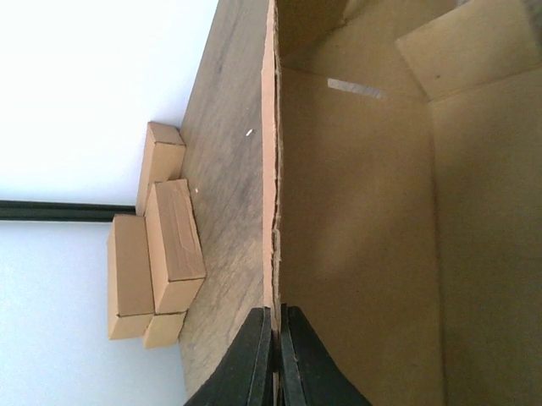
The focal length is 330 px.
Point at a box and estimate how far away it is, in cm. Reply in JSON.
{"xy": [130, 304], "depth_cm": 48.3}
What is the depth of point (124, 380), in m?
0.538
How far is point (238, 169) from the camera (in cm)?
38.1
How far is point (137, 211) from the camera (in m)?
0.658
